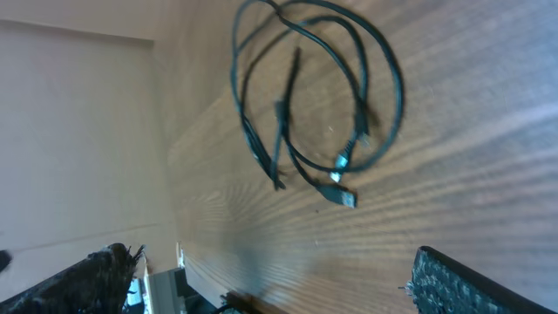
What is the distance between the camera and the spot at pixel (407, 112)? The spot at pixel (407, 112) sits about 20.2 centimeters away.
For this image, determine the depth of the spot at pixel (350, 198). That's 25.4 centimeters.
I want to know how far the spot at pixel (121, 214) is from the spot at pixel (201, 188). I get 39.5 centimeters.
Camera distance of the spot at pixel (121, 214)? 87.0 centimeters, roughly.
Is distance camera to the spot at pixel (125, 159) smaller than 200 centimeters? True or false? True
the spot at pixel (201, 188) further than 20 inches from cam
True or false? True
